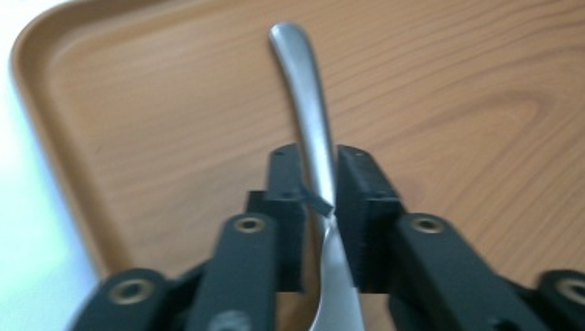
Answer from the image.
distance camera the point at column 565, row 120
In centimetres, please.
Looks like 17.3cm.
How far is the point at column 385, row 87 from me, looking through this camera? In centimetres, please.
Somewhere near 16.3cm.
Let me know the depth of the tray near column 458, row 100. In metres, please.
That's 0.167m.
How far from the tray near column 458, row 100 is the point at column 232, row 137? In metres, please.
I get 0.112m.
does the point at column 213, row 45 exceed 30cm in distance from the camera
No
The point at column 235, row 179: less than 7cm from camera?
No
